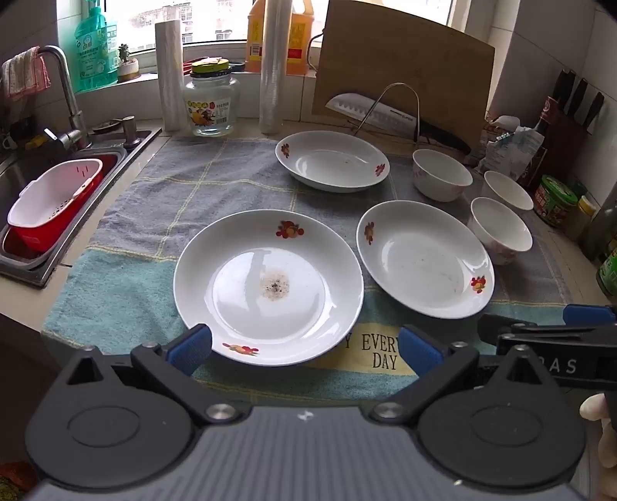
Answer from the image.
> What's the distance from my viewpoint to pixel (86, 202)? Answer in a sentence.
In this image, the depth of pixel (86, 202) is roughly 35.6 cm.
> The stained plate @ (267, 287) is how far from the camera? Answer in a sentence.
From the viewpoint of this photo, the stained plate @ (267, 287) is 28.6 cm away.
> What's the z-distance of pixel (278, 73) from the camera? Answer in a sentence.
Pixel (278, 73) sits 44.4 cm from the camera.
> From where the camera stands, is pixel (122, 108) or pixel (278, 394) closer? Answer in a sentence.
Of pixel (122, 108) and pixel (278, 394), the camera is closer to pixel (278, 394).
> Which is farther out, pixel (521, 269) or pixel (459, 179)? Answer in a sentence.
Of pixel (521, 269) and pixel (459, 179), the more distant from the viewpoint is pixel (459, 179).
